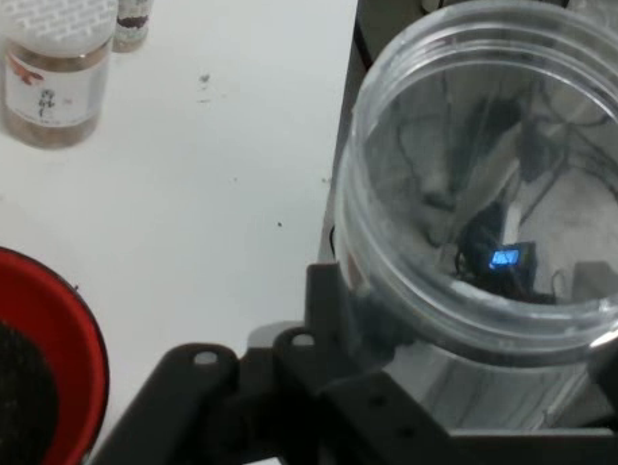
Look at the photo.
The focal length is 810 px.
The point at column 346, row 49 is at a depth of 0.652m.
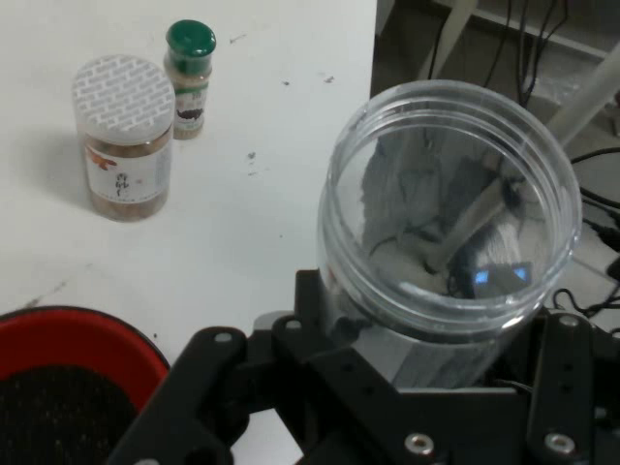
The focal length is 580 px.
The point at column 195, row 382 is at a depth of 0.121m.
